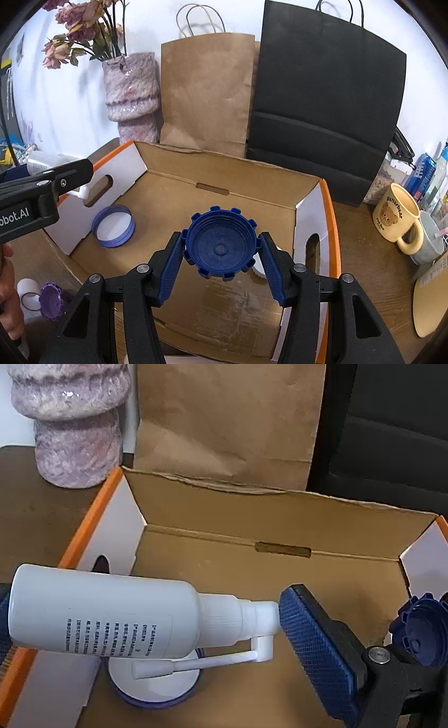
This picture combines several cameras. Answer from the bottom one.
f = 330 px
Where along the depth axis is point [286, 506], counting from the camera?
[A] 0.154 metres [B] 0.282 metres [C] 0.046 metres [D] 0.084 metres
B
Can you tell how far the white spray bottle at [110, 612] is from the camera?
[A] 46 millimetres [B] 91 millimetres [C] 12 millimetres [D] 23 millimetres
B
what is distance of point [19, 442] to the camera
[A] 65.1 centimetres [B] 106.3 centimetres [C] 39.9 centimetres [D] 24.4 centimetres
C
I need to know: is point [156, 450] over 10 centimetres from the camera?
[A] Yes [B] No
A
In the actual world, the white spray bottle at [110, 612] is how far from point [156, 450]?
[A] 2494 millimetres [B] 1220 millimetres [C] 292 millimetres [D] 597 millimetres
C
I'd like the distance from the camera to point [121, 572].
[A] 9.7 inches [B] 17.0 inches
A
